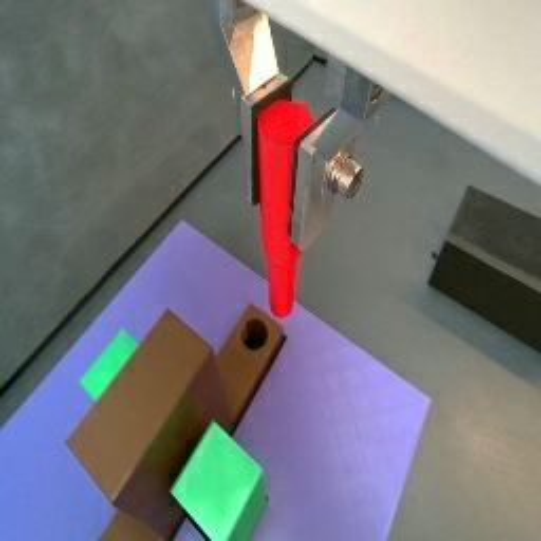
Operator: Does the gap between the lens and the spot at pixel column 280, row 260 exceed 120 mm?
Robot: Yep.
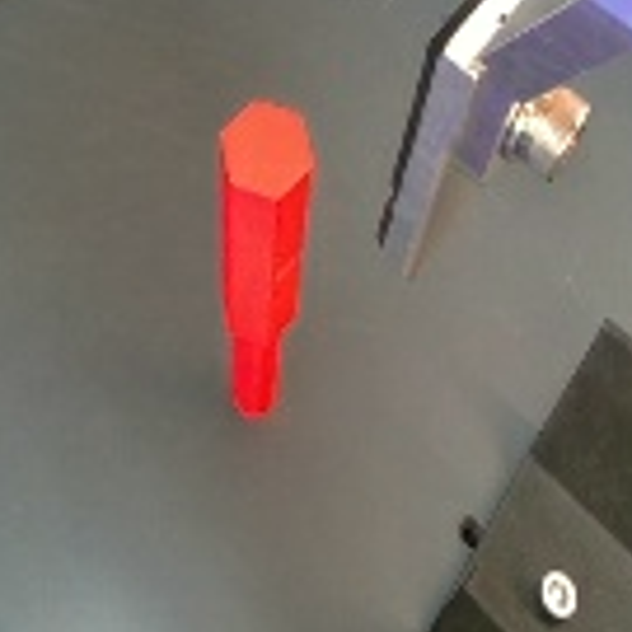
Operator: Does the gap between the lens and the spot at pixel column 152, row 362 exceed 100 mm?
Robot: Yep.
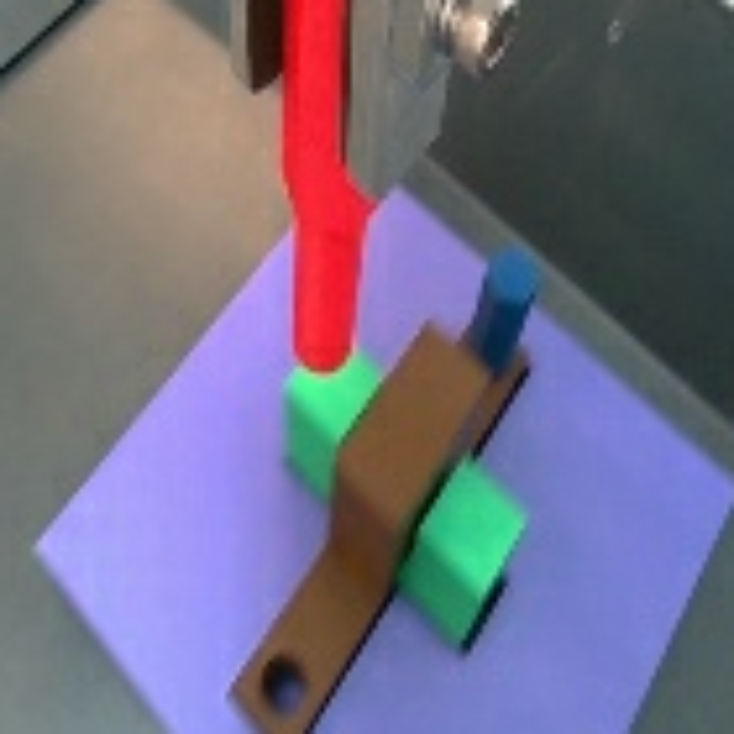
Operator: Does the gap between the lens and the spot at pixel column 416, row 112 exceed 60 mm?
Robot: Yep.
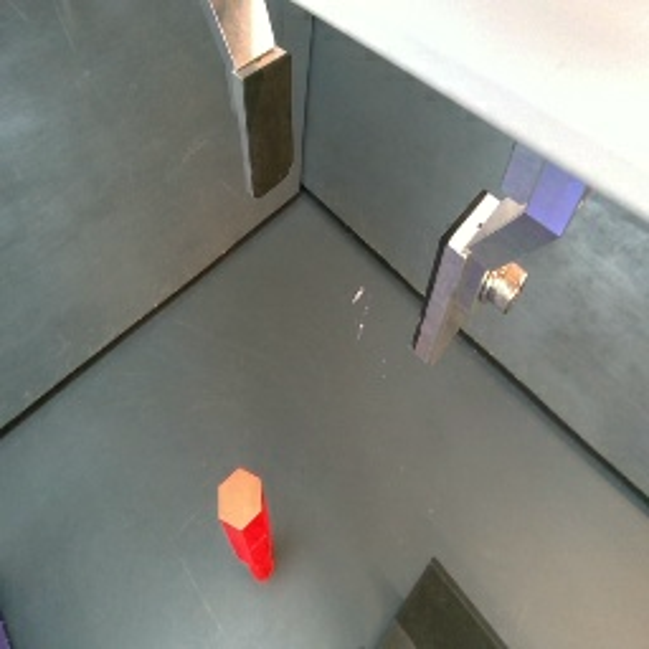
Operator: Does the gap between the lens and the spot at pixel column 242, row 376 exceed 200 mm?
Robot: Yep.
